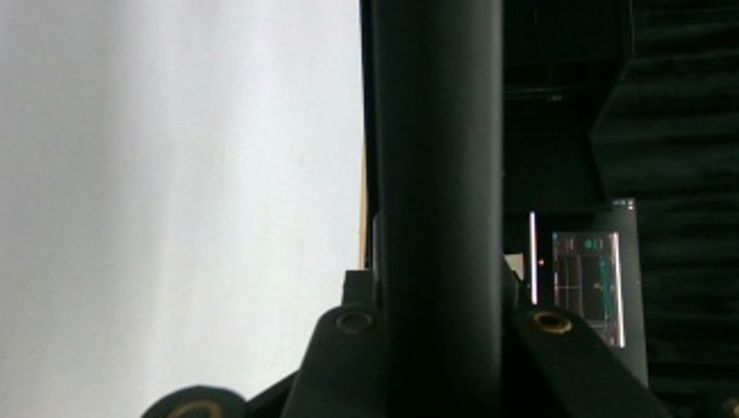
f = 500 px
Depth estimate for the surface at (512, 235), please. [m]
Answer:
~1.671 m
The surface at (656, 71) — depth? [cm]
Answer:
~212.7 cm
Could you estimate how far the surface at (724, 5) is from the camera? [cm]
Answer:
~213.8 cm
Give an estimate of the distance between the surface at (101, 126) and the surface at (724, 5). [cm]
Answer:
~272.6 cm
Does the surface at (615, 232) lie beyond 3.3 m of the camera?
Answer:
No
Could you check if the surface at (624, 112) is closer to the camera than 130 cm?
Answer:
No
